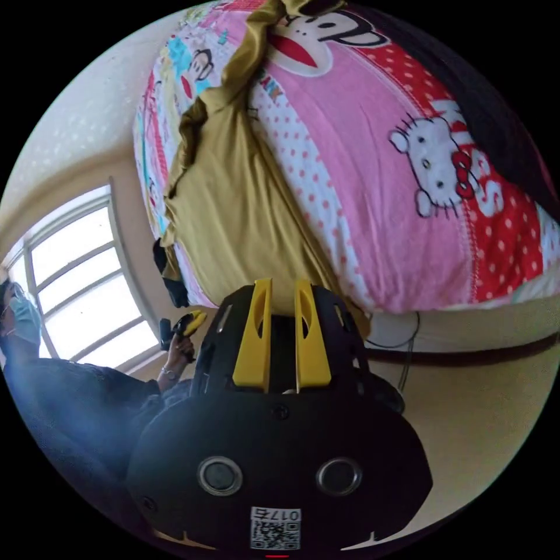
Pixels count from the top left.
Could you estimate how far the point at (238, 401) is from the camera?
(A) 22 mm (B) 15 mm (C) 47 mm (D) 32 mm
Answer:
(C) 47 mm
